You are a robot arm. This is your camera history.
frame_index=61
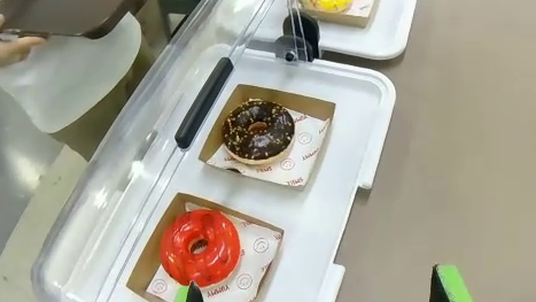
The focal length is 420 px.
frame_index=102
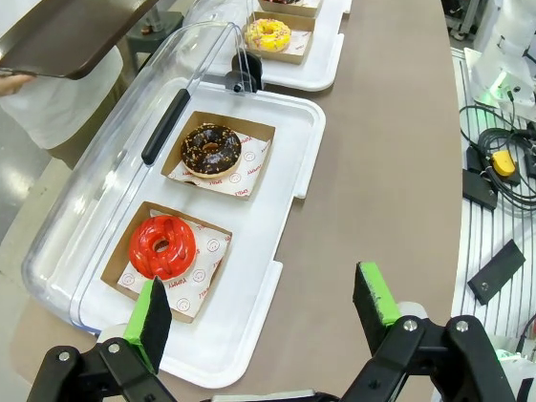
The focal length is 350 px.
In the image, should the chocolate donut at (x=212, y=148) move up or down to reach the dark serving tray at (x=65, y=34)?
up
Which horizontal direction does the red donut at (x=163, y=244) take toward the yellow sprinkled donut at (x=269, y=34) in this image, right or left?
right
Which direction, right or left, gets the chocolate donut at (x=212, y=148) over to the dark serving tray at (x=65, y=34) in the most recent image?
left
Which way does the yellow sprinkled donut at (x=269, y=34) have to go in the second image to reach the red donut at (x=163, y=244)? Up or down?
down
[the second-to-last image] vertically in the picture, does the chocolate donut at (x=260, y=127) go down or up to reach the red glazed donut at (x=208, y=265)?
down
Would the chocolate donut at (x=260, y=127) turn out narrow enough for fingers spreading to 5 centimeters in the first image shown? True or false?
False
